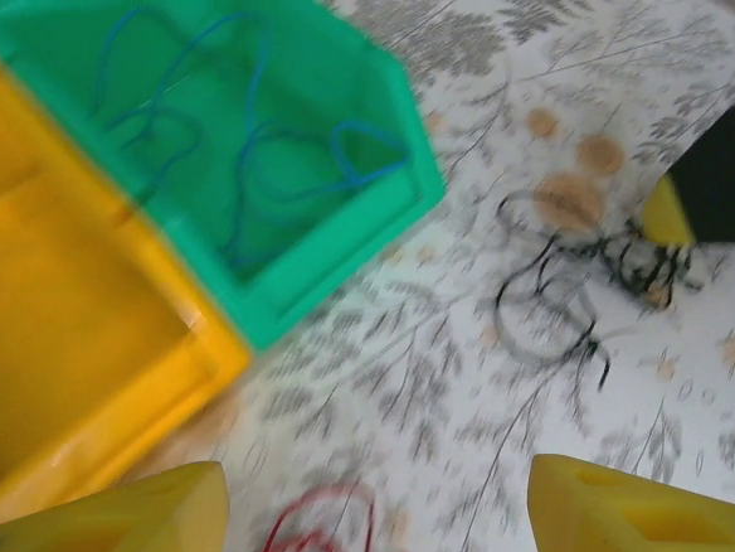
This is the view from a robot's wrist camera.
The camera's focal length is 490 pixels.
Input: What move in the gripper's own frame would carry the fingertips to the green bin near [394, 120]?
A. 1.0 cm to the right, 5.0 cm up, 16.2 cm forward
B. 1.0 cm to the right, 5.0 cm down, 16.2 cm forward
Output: A
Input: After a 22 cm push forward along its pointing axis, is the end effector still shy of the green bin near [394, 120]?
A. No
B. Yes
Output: A
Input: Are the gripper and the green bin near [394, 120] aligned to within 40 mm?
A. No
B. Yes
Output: A
